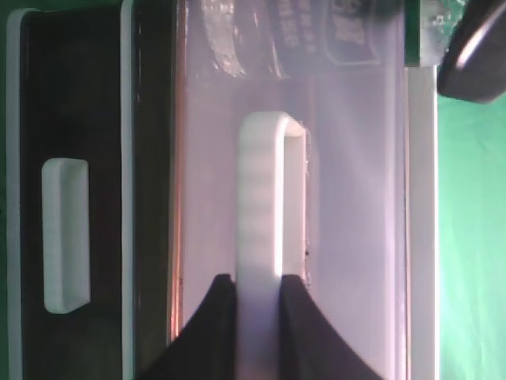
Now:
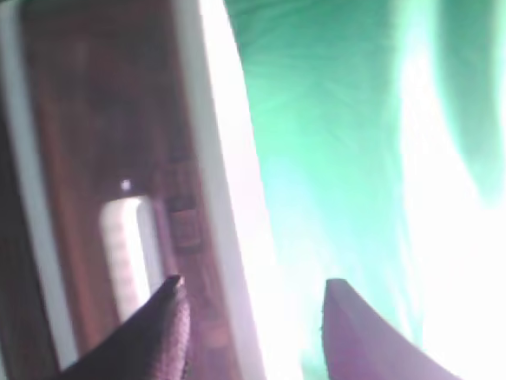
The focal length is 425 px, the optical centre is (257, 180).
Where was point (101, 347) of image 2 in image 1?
on the gripper
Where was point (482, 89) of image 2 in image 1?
out of view
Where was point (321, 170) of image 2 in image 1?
[468, 176]
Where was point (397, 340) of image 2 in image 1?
on the gripper
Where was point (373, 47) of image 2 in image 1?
out of view
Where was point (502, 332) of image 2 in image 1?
out of view
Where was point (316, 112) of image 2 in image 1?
[475, 121]
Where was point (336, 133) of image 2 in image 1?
[491, 144]
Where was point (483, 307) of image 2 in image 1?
out of view
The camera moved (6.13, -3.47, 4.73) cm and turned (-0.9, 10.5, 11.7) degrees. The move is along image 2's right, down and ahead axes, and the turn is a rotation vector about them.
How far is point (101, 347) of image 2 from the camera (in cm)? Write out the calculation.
In image 1: it moves with the camera, so can't triangulate
Estimated depth ≈ 7.9 cm
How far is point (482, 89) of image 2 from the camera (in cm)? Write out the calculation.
In image 1: out of view, so can't triangulate
Estimated depth ≈ 40.6 cm
